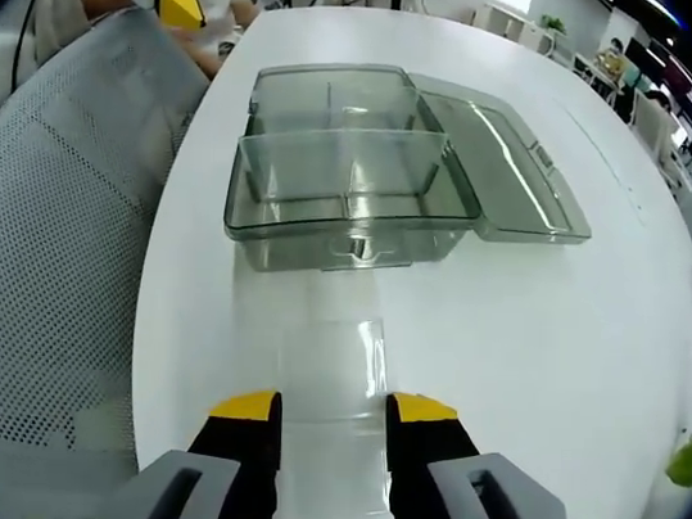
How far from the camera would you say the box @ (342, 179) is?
16.0 cm

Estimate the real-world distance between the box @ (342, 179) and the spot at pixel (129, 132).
20.6 cm

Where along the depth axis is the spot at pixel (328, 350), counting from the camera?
12.9 cm

